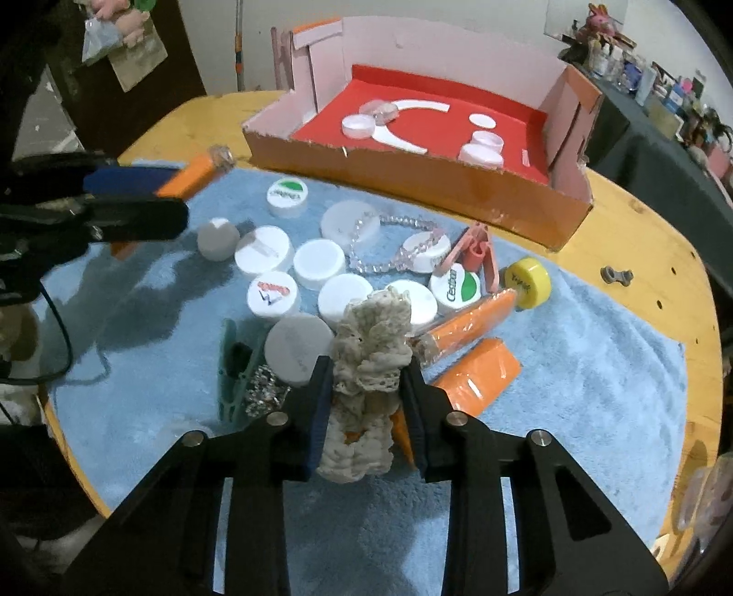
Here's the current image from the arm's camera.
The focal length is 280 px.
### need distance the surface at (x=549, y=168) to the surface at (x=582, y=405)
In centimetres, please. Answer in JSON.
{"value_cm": 22.1}

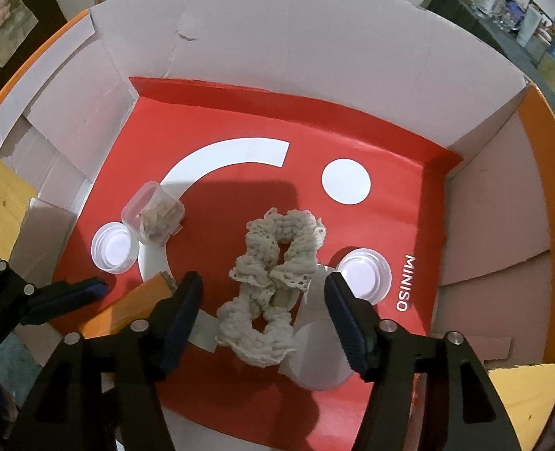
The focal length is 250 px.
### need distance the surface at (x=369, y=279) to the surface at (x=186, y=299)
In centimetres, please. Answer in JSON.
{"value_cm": 10.3}

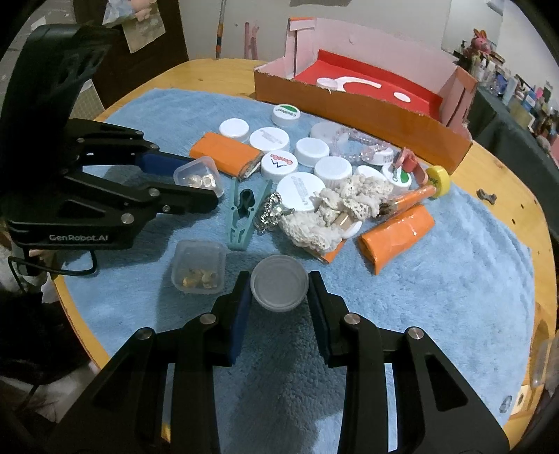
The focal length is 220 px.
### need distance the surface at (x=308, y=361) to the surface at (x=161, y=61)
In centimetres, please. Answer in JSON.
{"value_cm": 188.2}

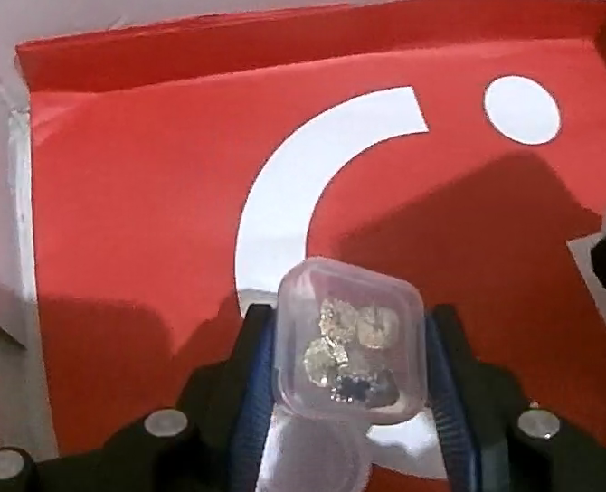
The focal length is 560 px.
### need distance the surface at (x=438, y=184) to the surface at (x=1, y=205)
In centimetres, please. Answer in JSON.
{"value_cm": 14.3}

